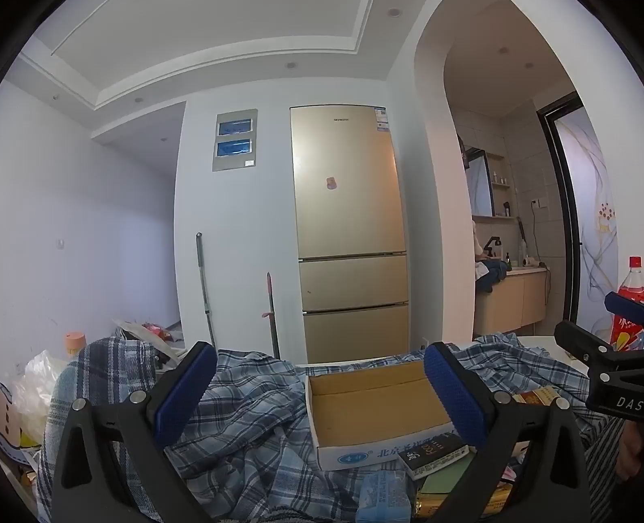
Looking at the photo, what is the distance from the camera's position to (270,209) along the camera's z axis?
1.642m

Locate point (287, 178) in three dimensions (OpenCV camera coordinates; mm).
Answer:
(-237, -578, 1648)

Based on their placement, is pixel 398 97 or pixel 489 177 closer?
pixel 398 97

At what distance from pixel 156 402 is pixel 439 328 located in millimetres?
1506

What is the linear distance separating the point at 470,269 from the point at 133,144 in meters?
3.512

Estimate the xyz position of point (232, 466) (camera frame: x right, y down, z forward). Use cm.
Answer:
(-9.1, 20.7, 17.6)

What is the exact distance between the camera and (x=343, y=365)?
0.503 meters

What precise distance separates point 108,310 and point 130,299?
16.61 inches

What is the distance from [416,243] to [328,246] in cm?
75.1

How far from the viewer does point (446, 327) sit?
4.198 feet

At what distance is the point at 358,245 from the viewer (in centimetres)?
116.3

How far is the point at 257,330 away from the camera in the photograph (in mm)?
1639

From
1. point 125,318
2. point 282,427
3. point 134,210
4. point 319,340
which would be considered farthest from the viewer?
point 134,210

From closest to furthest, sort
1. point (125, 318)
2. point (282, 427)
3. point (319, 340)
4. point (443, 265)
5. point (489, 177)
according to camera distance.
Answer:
point (282, 427) < point (319, 340) < point (443, 265) < point (489, 177) < point (125, 318)

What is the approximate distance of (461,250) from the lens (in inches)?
50.26

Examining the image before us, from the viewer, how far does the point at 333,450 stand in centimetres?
19.4

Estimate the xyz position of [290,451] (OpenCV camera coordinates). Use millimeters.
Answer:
(-34, 207, 214)

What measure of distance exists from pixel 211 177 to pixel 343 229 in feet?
3.648

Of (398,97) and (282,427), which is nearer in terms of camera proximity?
(282,427)

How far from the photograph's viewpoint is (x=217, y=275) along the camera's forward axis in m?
1.623

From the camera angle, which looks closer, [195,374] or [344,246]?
[195,374]

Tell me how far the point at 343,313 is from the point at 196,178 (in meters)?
1.417

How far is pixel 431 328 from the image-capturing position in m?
1.410
